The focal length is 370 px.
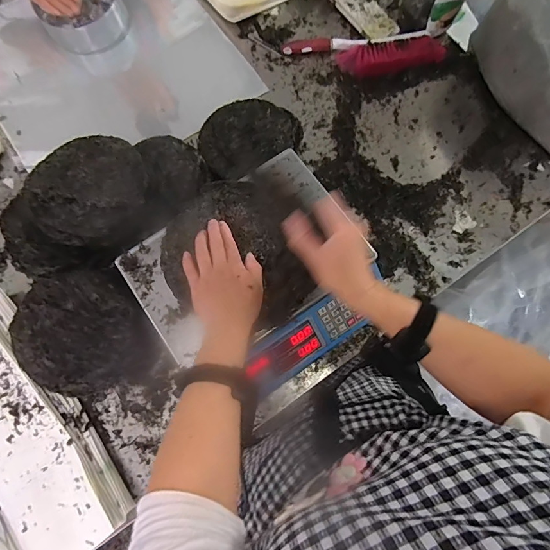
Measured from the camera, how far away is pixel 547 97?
69.1cm

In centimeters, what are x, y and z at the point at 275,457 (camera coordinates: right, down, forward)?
(0.1, 21.4, 43.7)

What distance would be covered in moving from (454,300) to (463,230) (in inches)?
11.97

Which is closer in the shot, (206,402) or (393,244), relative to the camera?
(206,402)

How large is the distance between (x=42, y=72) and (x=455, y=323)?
1.083 m

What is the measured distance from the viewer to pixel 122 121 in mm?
929

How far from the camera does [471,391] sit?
38.0 cm

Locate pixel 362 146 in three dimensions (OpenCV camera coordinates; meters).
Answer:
(0.198, -0.291, 0.846)

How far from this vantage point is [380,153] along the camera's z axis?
2.754ft

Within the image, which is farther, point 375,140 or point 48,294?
point 375,140

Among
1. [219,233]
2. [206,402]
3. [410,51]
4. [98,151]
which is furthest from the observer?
[410,51]

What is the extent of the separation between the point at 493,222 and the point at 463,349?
541mm

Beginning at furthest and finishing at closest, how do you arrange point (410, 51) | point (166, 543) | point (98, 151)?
point (410, 51) > point (98, 151) > point (166, 543)

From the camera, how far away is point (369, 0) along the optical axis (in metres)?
0.930

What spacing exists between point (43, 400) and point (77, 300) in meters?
0.212

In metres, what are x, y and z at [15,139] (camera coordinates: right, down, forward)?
(-0.597, -0.311, 0.856)

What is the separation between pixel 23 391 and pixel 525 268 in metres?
1.254

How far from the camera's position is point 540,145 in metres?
0.841

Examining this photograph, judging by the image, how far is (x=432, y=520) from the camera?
0.194 m

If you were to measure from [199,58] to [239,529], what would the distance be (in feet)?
3.398

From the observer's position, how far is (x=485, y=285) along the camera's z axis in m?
1.072

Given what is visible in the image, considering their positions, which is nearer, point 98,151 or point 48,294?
point 48,294

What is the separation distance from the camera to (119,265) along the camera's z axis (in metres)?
0.572
